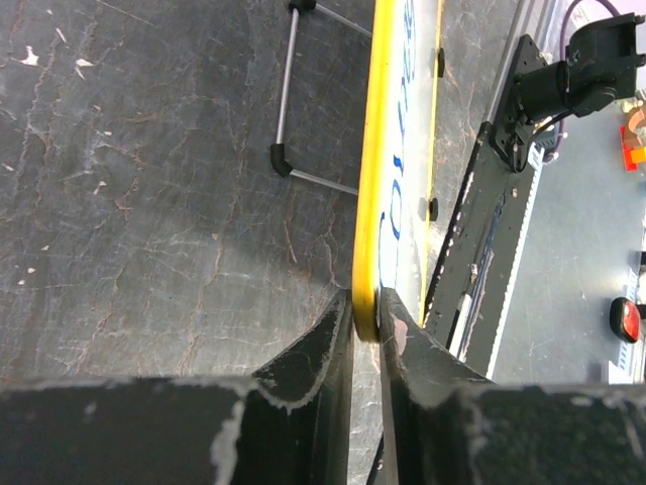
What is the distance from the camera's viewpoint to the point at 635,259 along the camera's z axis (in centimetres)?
75.4

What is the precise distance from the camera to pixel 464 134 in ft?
1.592

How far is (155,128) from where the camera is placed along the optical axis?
11.64 inches

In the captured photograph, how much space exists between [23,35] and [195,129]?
100mm

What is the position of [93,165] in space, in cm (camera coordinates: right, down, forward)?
(-13.5, -4.6, 27.4)

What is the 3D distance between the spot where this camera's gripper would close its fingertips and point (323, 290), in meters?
0.211

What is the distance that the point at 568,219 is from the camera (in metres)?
0.612

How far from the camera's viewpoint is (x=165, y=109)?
0.300 meters

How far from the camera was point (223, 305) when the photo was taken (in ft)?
1.020

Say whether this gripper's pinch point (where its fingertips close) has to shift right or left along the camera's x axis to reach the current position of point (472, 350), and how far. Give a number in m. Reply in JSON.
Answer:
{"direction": "right", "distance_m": 0.147}

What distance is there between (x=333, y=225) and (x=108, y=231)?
16.6cm

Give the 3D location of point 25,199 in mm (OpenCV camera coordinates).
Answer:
(-160, -23, 255)

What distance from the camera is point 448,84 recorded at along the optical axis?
476mm

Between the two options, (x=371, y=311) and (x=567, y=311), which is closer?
(x=371, y=311)

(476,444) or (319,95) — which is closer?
(476,444)

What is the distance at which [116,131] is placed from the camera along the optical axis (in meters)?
0.282

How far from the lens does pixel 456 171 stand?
0.472 meters

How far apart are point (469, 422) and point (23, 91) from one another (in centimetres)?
30.2

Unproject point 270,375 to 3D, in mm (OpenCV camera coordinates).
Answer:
(-9, 23, 78)

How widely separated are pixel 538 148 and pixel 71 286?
562 mm

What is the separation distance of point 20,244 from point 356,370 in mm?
249

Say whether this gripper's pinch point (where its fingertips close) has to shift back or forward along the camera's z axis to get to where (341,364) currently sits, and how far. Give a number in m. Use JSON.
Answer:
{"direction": "back", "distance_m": 0.059}

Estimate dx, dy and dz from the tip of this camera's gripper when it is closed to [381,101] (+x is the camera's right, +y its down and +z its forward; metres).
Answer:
(0.003, -0.062, -0.017)

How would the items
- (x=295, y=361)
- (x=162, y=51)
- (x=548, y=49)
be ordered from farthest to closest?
(x=548, y=49), (x=162, y=51), (x=295, y=361)

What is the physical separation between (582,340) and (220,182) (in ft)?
1.875

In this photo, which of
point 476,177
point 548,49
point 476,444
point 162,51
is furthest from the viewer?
point 548,49

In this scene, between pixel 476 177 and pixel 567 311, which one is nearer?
pixel 476 177
